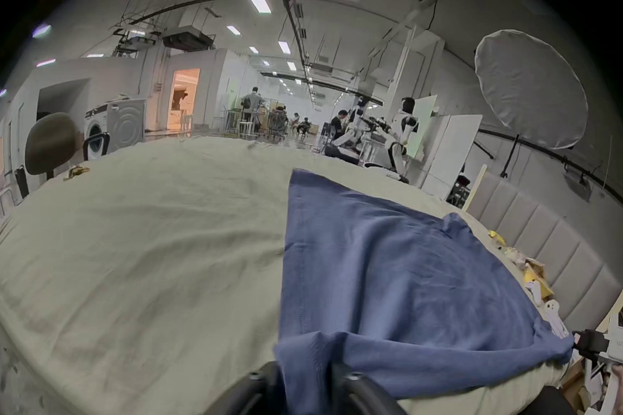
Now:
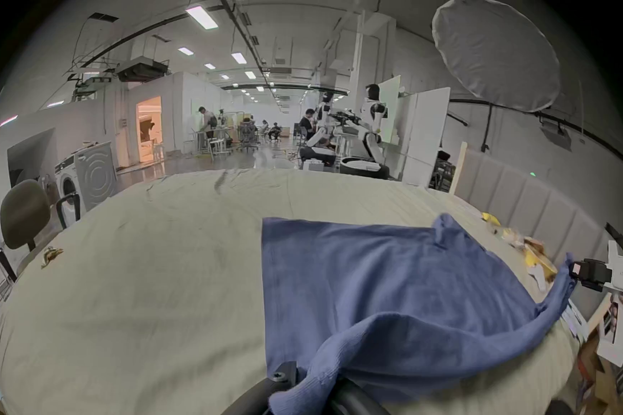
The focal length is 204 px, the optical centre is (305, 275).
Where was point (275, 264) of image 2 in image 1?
[299, 198]
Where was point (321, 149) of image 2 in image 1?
[346, 150]
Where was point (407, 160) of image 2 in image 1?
[428, 177]
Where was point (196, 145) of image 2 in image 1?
[225, 123]
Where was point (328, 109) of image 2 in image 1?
[361, 113]
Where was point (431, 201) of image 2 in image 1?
[444, 207]
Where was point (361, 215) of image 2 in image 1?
[377, 194]
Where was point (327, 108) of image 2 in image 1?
[360, 112]
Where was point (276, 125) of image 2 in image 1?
[306, 120]
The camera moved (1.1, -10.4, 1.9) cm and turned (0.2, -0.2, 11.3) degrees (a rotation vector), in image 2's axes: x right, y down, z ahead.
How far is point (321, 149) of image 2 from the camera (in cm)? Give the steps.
Match in image 1: (346, 150)
Lens distortion: too large to triangulate
Depth ≈ 345.6 cm
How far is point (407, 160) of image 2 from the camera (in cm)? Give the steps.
Match in image 1: (428, 177)
Lens distortion: too large to triangulate
Depth ≈ 283.9 cm
